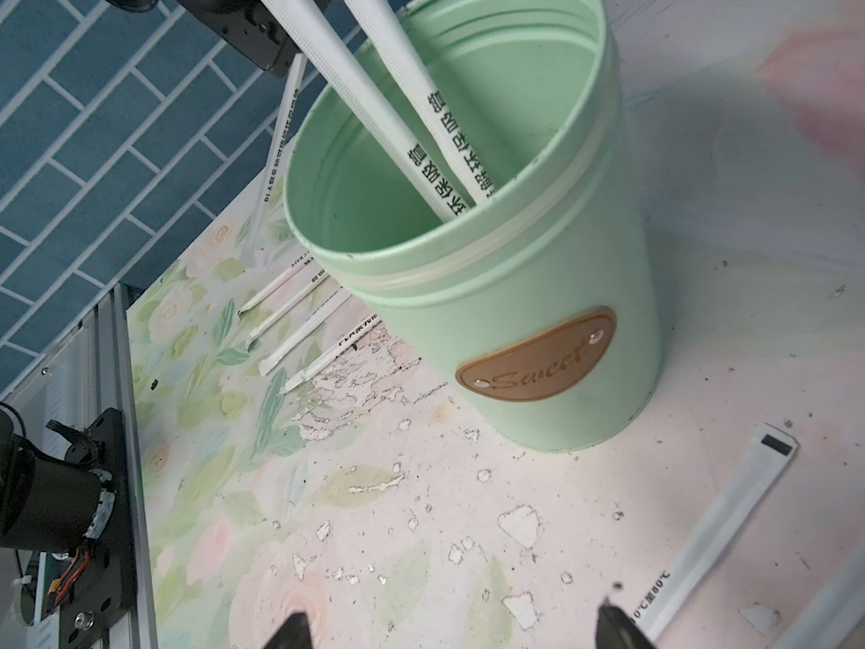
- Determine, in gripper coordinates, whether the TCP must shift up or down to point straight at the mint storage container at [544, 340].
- Up.
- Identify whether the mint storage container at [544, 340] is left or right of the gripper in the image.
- Right.
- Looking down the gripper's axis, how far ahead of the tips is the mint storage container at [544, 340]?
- Roughly 75 millimetres.
